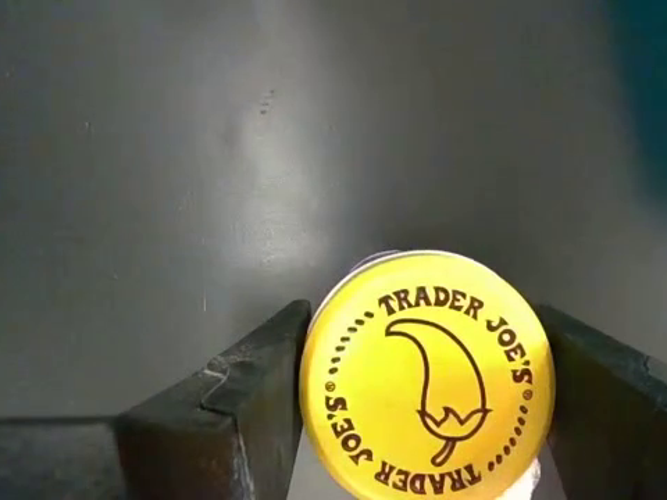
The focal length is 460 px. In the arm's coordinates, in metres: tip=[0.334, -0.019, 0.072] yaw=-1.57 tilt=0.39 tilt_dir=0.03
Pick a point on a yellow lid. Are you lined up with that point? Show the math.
Yellow lid: at (430, 377)
Where the gripper would land: (427, 326)
Gap right in the image ≈ -0.002 m
Gap up in the image ≈ -0.005 m
Image right, in the arm's axes = (cos(yaw), sin(yaw)) = (cos(-1.57), sin(-1.57)) = (0.001, -1.000)
Image up, in the arm's axes = (-sin(yaw), cos(yaw)) = (1.000, 0.001)
Move = gap right × image right + gap up × image up = -0.002 × (0.001, -1.000) + (-0.005) × (1.000, 0.001) = (-0.005, 0.002) m
New position = tip + move = (0.334, -0.019) + (-0.005, 0.002) = (0.329, -0.017) m
Distance to move = √((-0.005)² + 0.002²) = 0.005 m
Lined up (within 0.02 m)? 0.005 < 0.02, so yes
